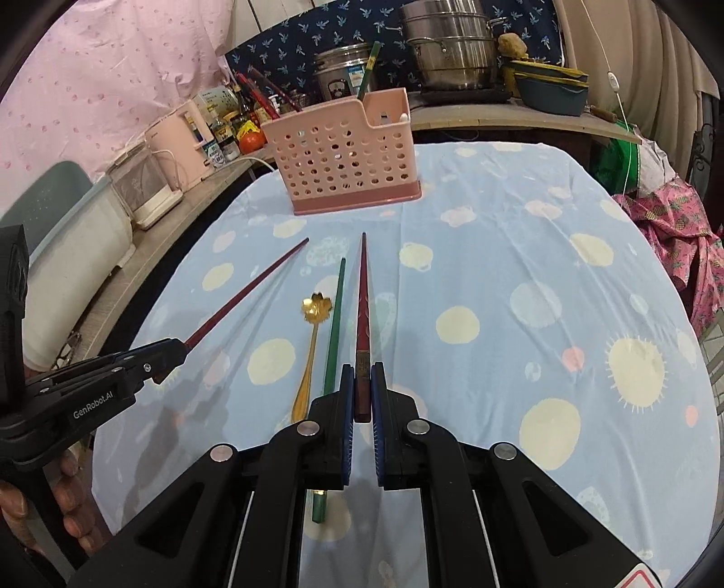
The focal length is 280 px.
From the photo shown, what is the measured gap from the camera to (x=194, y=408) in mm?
212

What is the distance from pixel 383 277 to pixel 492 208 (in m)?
0.162

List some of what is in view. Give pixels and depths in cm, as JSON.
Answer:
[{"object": "spotted blue cloth", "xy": [521, 272], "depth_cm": 22.1}]

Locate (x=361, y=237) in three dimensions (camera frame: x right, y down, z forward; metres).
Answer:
(-0.003, -0.075, 0.308)

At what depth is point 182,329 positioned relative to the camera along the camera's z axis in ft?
0.944

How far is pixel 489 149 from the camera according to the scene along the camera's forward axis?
16.29 inches

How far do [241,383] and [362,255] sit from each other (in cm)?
16.4

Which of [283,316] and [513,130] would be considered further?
[513,130]

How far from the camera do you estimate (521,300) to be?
20.3cm

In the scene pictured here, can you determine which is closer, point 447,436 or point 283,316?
point 447,436

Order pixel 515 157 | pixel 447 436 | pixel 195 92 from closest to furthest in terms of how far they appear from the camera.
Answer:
pixel 447 436 → pixel 515 157 → pixel 195 92

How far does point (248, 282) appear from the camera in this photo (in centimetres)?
31.1

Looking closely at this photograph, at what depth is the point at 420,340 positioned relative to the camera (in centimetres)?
20.5

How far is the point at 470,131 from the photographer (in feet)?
1.755

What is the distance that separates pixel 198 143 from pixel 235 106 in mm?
606

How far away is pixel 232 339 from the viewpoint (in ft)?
0.839

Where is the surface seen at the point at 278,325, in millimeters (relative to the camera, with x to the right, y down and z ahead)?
(-80, 20, 253)

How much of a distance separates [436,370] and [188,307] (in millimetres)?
308
